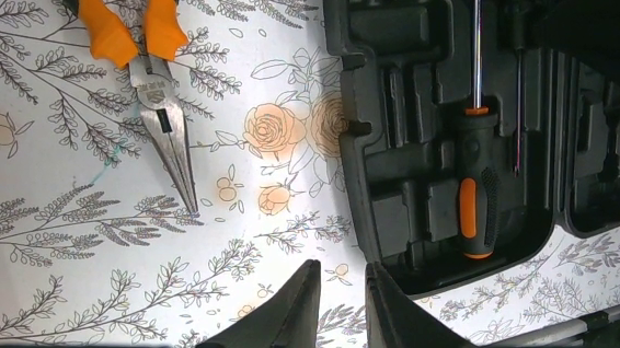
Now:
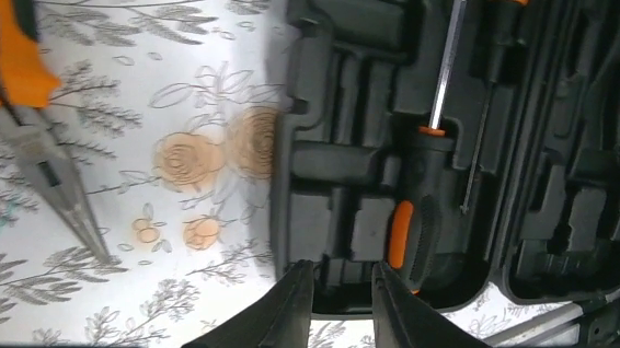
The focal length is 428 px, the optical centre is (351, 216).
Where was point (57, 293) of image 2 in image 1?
[139, 237]
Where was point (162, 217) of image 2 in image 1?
[242, 179]
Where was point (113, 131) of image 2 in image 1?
[215, 94]
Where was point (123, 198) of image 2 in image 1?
[213, 156]
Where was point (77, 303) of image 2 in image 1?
[154, 249]
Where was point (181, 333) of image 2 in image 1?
[239, 293]
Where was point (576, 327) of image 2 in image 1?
[580, 342]
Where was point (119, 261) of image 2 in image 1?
[199, 214]
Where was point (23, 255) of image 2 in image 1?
[118, 196]
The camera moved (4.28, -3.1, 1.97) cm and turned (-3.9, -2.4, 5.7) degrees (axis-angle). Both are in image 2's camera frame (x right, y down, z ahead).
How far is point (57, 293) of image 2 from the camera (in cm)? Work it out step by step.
Same point in image 1: (139, 237)
Lens distortion: small
Corrected for the turn = (139, 237) rotated by (3.9, 2.4, -5.7) degrees = (163, 227)
Shift in x = 163 - 57 = 106 px
Pixels from centre = 163 - 351 = -188 px
Depth = (focal length * move right - pixels from centre * move ahead) / shift = (428 * 4.28 - (-188) * 1.97) / 106 = (1831.84 - (-370.36)) / 106 = 2202.2 / 106 = 20.8 cm
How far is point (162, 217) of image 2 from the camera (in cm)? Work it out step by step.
Same point in image 1: (242, 179)
Lens distortion: small
Corrected for the turn = (242, 179) rotated by (3.9, 2.4, -5.7) degrees = (256, 160)
Shift in x = 256 - 162 = 94 px
Pixels from centre = 256 - 351 = -95 px
Depth = (focal length * move right - pixels from centre * move ahead) / shift = (428 * 4.28 - (-95) * 1.97) / 94 = (1831.84 - (-187.15)) / 94 = 2018.99 / 94 = 21.5 cm
